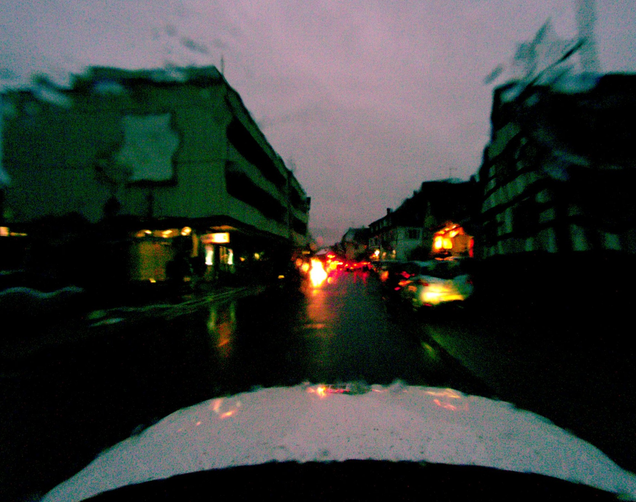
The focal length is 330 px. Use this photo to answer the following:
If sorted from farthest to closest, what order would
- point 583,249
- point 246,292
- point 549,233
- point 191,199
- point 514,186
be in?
point 191,199
point 246,292
point 514,186
point 549,233
point 583,249

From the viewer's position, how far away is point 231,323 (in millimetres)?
8176

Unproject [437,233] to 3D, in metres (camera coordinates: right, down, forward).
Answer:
(11.60, -1.65, 31.35)

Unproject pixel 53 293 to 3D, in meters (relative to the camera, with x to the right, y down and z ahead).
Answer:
(-7.83, 1.25, 10.43)

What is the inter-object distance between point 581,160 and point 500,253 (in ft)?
31.6

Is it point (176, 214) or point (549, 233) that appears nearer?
point (549, 233)

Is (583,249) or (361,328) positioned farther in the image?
(583,249)

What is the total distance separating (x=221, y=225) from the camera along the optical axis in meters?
18.6

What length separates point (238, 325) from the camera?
26.2 ft

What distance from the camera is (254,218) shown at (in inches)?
911

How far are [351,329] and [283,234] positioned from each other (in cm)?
2494

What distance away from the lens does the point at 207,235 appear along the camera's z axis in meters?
18.9

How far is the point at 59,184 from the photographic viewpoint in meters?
19.7

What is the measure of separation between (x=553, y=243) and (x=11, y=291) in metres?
15.7

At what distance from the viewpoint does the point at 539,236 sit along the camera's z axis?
1112cm

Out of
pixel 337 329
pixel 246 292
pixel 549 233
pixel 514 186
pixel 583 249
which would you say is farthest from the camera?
pixel 246 292

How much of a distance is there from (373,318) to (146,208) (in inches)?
610

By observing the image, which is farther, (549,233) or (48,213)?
(48,213)

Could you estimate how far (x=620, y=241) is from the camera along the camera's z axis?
368 inches

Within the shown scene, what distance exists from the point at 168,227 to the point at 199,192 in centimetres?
259

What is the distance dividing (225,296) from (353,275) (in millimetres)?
33060

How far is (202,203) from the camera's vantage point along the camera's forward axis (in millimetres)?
18579

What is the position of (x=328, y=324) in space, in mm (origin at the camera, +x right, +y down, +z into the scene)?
(268, 1786, 8092)
